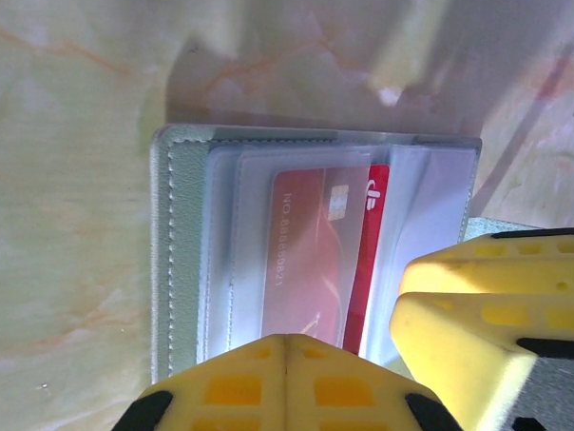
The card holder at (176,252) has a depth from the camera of 88 mm.
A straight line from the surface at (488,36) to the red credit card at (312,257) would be 134 mm long.
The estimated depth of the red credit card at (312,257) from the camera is 115 mm.
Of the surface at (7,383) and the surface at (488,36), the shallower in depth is the surface at (7,383).
